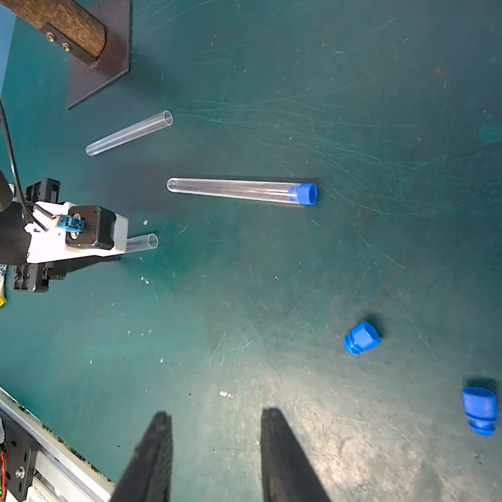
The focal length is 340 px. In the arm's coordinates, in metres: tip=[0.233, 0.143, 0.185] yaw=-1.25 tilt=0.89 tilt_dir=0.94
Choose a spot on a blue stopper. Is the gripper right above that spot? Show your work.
Blue stopper: pixel (479, 398)
Spot straight below the gripper: (358, 370)
Error right in the image ≈ 0.064 m
Error up in the image ≈ -0.008 m
Image right, in the arm's axes = (cos(yaw), sin(yaw)) = (cos(-1.25), sin(-1.25)) = (0.315, -0.949)
Image up, in the arm's axes = (-sin(yaw), cos(yaw)) = (0.949, 0.315)
Move = error right × image right + error up × image up = 0.064 × (0.315, -0.949) + (-0.008) × (0.949, 0.315) = (0.013, -0.063) m
Target = tip + move = (0.233, 0.143) + (0.013, -0.063) = (0.246, 0.080) m
Length of the move = √(0.013² + (-0.063)²) = 0.064 m
Lined up (within 0.02 m)? 0.064 ≥ 0.02, so no
